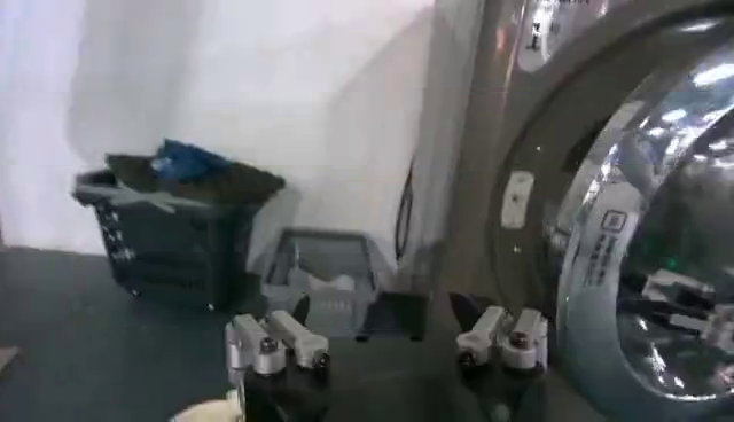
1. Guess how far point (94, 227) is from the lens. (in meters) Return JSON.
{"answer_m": 1.387}
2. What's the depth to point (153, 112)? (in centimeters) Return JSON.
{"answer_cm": 127.5}
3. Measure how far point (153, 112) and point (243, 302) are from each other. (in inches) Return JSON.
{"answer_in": 28.0}
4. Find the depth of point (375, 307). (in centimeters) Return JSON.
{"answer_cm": 124.9}
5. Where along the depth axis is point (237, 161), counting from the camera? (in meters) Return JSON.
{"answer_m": 1.308}
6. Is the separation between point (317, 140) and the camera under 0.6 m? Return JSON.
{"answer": false}
